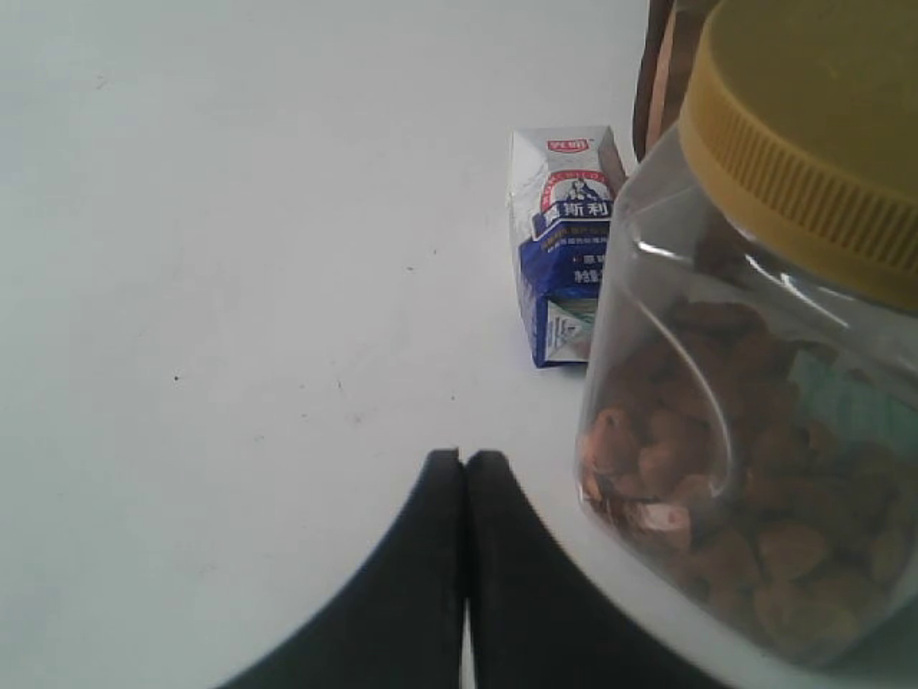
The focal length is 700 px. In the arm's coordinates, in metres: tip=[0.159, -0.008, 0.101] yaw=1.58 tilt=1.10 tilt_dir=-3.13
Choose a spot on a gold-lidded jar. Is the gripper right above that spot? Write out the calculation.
Gold-lidded jar: at (746, 429)
Spot straight below the gripper: (463, 685)
Error right in the image ≈ 0.058 m
Error up in the image ≈ 0.024 m
Image right, in the arm's axes = (cos(yaw), sin(yaw)) = (cos(1.58), sin(1.58)) = (-0.009, 1.000)
Image up, in the arm's axes = (-sin(yaw), cos(yaw)) = (-1.000, -0.009)
Move = error right × image right + error up × image up = 0.058 × (-0.009, 1.000) + 0.024 × (-1.000, -0.009) = (-0.025, 0.058) m
Goal = tip + move = (0.159, -0.008) + (-0.025, 0.058) = (0.134, 0.050) m
Length of the move = √((-0.025)² + 0.058²) = 0.063 m
Lined up (within 0.02 m)? 0.063 ≥ 0.02, so no
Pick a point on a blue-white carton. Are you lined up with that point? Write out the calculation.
Blue-white carton: at (564, 244)
Spot straight below the gripper: (463, 685)
Error right in the image ≈ 0.036 m
Error up in the image ≈ 0.131 m
Image right, in the arm's axes = (cos(yaw), sin(yaw)) = (cos(1.58), sin(1.58)) = (-0.009, 1.000)
Image up, in the arm's axes = (-sin(yaw), cos(yaw)) = (-1.000, -0.009)
Move = error right × image right + error up × image up = 0.036 × (-0.009, 1.000) + 0.131 × (-1.000, -0.009) = (-0.131, 0.035) m
Goal = tip + move = (0.159, -0.008) + (-0.131, 0.035) = (0.028, 0.027) m
Length of the move = √((-0.131)² + 0.035²) = 0.136 m
Lined up (within 0.02 m)? 0.136 ≥ 0.02, so no
